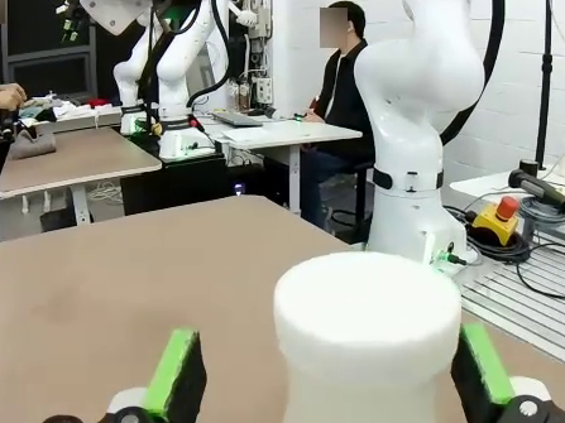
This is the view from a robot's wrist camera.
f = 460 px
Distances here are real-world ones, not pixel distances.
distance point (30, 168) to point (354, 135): 1.39 m
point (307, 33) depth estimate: 4.16 m
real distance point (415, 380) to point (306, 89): 4.44 m
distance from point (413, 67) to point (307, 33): 3.86 m
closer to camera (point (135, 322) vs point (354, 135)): point (135, 322)
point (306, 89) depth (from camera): 4.36 m
